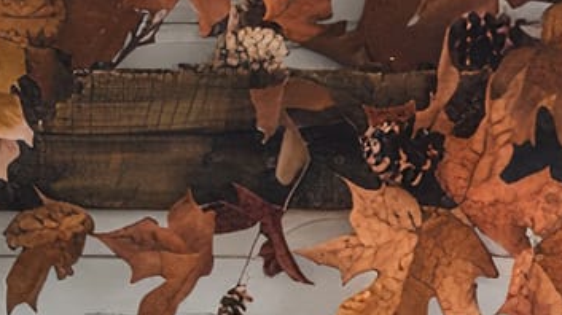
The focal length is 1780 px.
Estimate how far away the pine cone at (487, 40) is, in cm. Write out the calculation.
Endpoints: (447, 37), (527, 37)
Actual size ≈ 8.3 cm
Size in the image = 527 − 447 = 80 px
Depth = focal length × actual size ÷ size in the image = 1780 × 8.3 ÷ 80 = 184.7 cm
